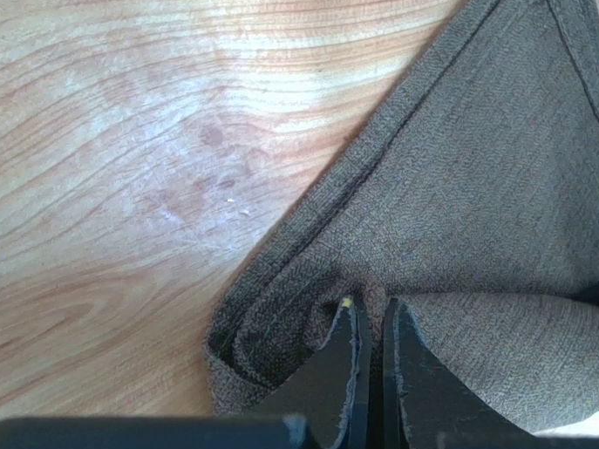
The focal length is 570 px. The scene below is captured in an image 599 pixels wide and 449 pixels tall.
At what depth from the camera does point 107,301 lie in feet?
0.420

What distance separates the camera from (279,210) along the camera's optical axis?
147 millimetres

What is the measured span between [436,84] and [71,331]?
0.118 meters

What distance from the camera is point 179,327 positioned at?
0.448 ft

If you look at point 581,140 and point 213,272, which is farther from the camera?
point 581,140

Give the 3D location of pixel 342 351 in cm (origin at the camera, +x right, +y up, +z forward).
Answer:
(0.8, -2.4, 10.5)

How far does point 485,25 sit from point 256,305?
0.114m

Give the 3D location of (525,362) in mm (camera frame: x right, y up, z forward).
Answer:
(71, -43, 169)

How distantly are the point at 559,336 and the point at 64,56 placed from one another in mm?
159

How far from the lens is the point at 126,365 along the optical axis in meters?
0.131

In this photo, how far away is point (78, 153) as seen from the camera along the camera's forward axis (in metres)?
0.121

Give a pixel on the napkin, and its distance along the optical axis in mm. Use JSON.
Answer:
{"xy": [496, 173], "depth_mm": 185}

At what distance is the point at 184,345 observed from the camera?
0.453 ft

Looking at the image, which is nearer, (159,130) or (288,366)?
(159,130)

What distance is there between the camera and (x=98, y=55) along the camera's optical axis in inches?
4.77

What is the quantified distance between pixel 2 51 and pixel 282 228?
6.9cm

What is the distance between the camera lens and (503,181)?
18.7 cm

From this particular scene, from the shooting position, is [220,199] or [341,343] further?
[220,199]
